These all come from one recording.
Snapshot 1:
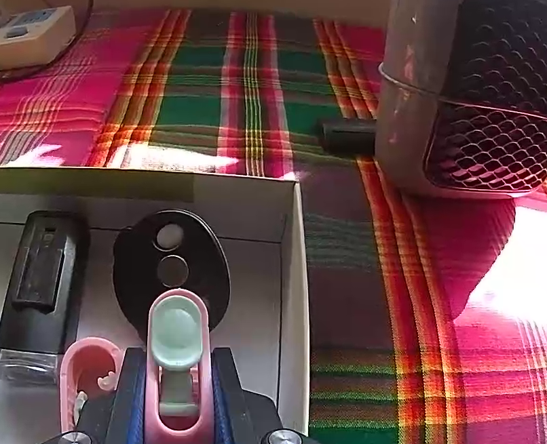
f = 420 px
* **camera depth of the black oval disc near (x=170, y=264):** 133 mm
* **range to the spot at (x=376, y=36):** 356 mm
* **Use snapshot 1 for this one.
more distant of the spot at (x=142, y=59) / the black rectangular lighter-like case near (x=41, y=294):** The spot at (x=142, y=59)
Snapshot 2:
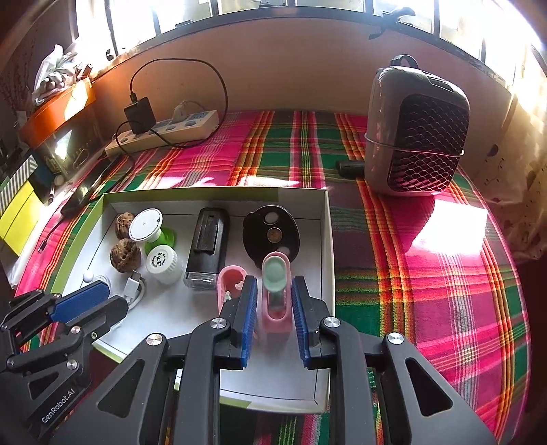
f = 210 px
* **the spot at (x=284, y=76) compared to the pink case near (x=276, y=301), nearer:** The pink case near (x=276, y=301)
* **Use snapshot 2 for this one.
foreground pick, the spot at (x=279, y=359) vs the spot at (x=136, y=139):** The spot at (x=279, y=359)
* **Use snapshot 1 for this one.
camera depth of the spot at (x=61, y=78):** 258 mm
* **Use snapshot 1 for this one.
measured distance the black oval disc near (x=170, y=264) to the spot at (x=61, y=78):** 206 mm
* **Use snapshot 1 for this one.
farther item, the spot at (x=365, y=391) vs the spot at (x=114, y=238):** The spot at (x=114, y=238)
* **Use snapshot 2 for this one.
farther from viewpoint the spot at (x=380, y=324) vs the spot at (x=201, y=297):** The spot at (x=201, y=297)
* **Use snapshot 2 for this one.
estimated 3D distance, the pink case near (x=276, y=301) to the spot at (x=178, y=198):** 129 mm
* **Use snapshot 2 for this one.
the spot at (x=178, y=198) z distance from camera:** 178 mm
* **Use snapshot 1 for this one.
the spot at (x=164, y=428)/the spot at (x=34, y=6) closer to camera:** The spot at (x=164, y=428)
